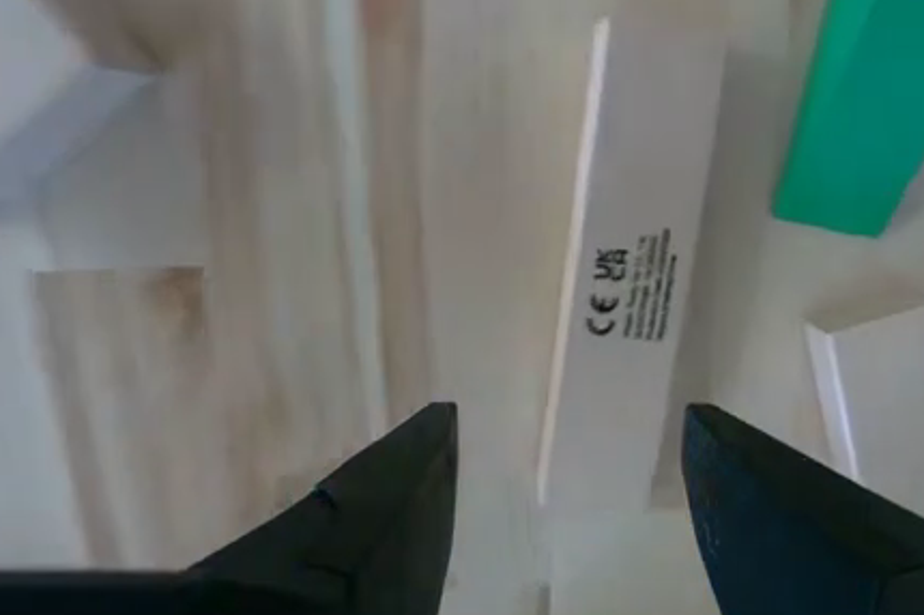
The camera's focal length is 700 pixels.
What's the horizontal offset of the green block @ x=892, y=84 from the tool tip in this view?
Around 7.8 cm right.
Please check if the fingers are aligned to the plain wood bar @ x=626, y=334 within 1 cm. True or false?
False
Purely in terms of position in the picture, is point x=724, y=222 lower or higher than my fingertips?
Point x=724, y=222 is higher in the picture.
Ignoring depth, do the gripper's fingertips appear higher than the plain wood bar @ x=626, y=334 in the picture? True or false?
False.
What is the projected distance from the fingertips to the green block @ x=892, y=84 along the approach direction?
Looks like 7.5 cm.
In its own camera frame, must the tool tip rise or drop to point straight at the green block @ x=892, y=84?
Direction: up.
